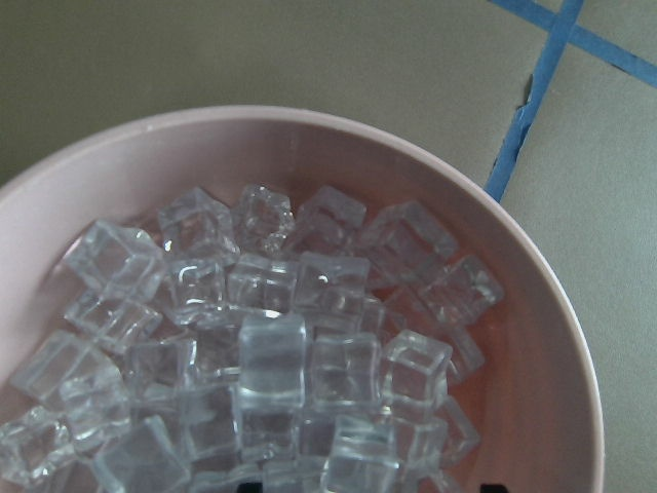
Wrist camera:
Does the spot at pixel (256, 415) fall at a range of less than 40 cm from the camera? yes
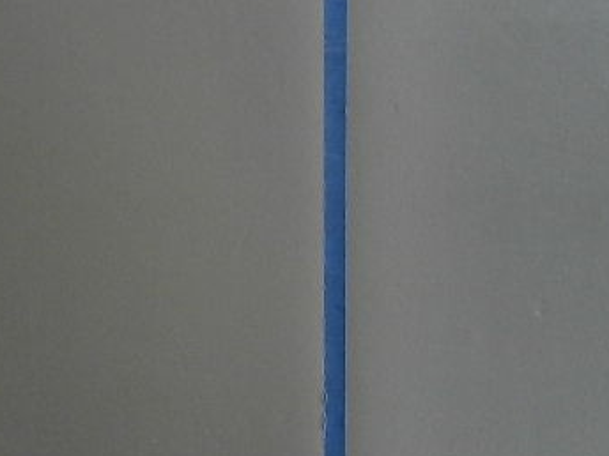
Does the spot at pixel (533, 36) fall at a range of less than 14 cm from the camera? no
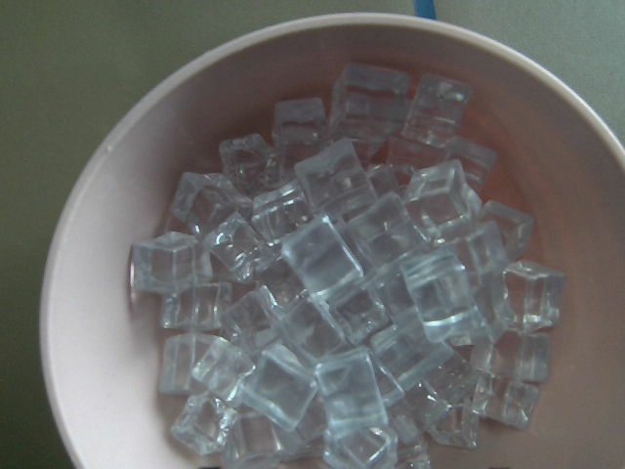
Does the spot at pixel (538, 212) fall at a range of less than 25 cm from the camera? yes
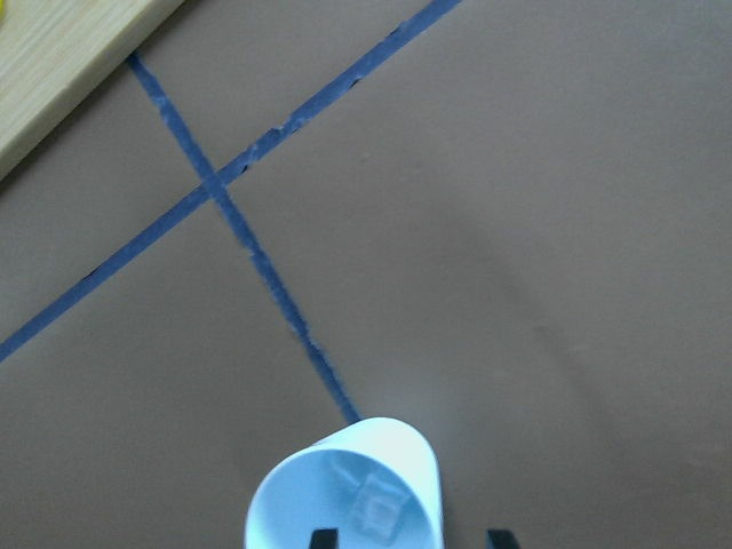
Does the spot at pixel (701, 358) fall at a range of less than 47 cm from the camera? yes
